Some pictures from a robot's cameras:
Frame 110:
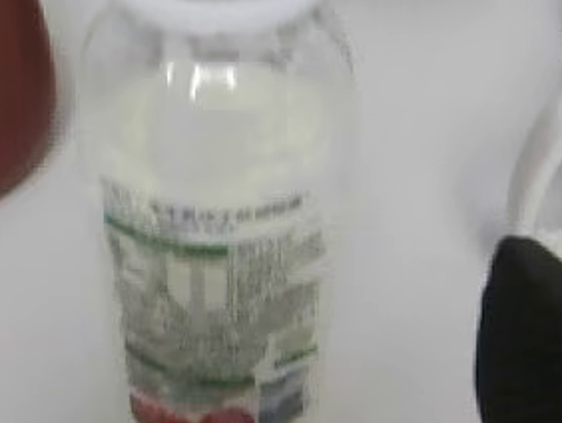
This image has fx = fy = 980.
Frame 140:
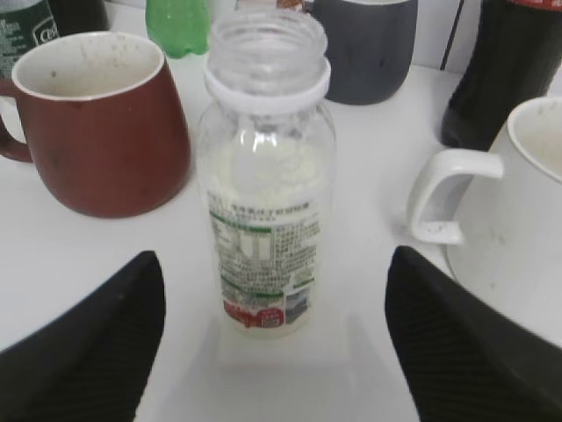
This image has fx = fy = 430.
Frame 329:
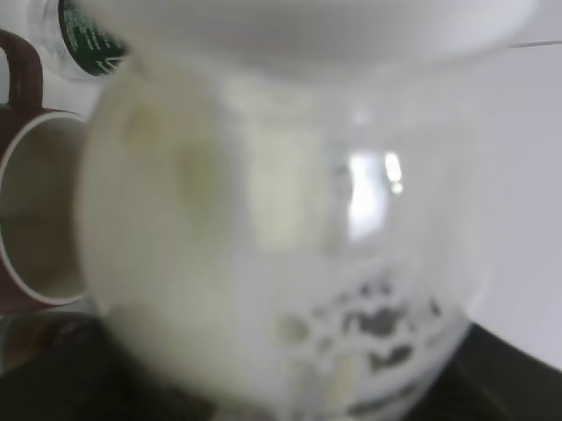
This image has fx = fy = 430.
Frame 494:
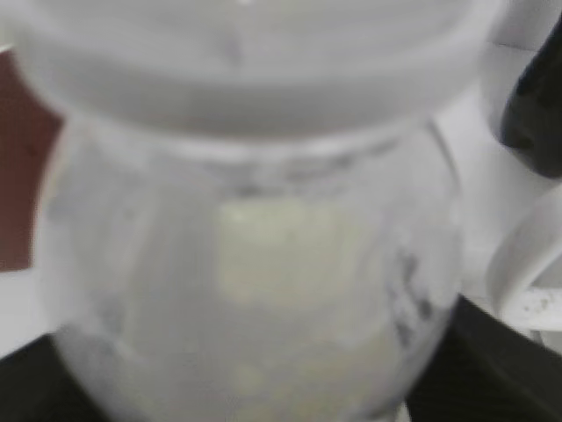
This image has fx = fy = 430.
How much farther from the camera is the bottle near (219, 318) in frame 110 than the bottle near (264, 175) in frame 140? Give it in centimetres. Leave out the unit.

4.6

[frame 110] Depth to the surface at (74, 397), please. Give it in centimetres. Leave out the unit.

23.8

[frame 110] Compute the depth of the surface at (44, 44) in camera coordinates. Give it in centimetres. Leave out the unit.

28.3

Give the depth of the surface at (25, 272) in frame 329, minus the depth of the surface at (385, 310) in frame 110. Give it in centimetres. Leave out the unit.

-10.2

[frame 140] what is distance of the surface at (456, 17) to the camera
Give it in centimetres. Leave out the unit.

38.4

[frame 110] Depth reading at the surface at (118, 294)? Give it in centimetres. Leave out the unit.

19.2

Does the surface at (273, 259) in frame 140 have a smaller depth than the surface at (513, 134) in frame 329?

yes

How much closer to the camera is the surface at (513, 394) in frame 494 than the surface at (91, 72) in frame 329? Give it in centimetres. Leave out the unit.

18.6

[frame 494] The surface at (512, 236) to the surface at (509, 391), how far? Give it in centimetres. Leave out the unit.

6.0

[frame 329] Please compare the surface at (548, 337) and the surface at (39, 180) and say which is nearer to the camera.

surface at (39, 180)

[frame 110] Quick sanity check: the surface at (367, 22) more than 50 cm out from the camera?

no

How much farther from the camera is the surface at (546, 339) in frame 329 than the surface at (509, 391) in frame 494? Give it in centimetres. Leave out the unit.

30.0

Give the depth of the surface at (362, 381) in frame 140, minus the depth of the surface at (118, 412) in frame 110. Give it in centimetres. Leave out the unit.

-4.4

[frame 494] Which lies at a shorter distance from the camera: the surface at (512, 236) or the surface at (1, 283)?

surface at (512, 236)

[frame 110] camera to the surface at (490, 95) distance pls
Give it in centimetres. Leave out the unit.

33.0

